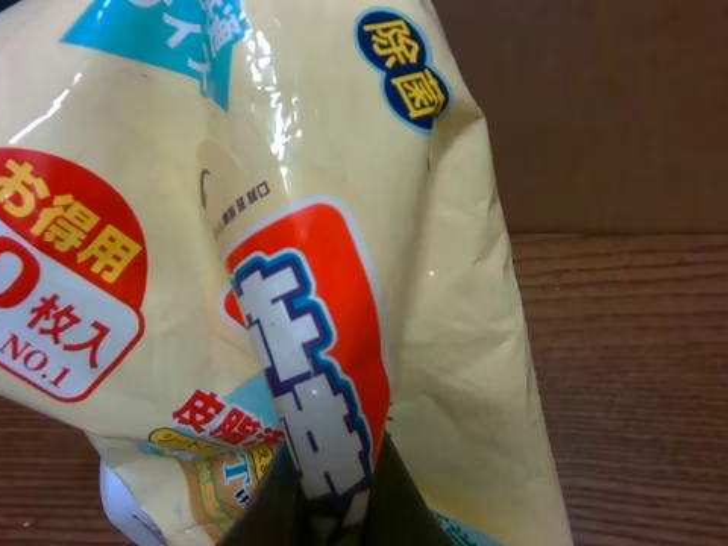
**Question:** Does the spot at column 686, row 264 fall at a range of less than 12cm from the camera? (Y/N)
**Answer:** N.

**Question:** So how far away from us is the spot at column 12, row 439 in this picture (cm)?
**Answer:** 21.6cm.

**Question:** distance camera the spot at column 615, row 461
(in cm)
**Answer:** 20.9cm.

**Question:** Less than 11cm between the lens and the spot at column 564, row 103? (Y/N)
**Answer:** N.

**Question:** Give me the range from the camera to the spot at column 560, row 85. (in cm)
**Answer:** 21.1cm.

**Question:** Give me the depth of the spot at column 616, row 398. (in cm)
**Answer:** 22.4cm.

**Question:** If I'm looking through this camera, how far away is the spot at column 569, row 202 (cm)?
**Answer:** 26.5cm.

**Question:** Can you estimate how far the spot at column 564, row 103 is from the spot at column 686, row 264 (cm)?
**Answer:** 11.5cm.

